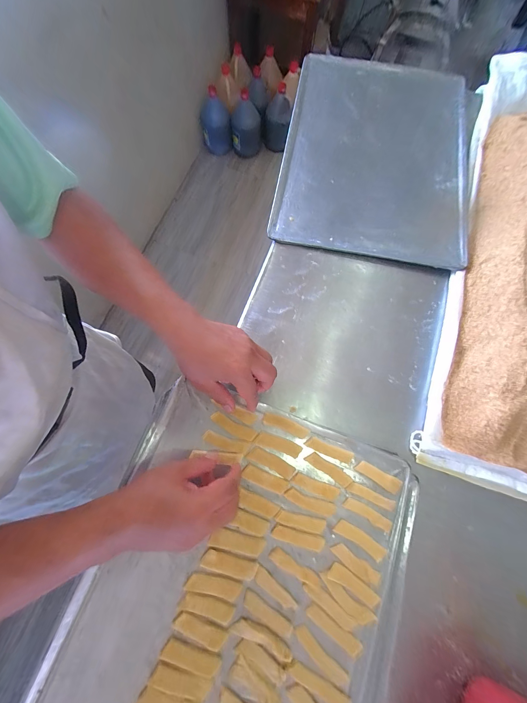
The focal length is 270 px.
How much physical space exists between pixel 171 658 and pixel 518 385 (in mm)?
523

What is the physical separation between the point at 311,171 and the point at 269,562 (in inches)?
24.46

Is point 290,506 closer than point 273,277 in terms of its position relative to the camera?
Yes

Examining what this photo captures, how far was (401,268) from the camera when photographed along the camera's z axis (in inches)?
17.76

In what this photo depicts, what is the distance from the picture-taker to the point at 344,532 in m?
0.318

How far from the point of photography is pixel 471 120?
1.789 feet

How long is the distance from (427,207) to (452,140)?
6.69 inches

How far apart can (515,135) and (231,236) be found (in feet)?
4.635

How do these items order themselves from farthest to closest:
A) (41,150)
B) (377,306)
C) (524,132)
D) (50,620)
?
(50,620)
(524,132)
(377,306)
(41,150)

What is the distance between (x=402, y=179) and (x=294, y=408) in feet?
1.583

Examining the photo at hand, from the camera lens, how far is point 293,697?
281mm

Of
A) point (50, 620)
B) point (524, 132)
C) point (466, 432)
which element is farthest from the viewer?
point (50, 620)

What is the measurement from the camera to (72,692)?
0.272 m

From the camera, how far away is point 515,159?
18.41 inches

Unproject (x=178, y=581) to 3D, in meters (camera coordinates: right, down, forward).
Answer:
(-0.097, 0.261, 0.304)

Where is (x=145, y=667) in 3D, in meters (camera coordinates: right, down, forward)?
(-0.125, 0.333, 0.282)

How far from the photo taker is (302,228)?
18.07 inches

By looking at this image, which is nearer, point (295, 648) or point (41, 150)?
point (41, 150)

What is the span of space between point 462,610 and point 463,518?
0.103 metres

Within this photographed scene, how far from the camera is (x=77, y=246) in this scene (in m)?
0.290

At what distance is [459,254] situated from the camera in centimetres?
44.7

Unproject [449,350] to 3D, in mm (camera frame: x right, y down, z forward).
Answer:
(287, -2, 412)
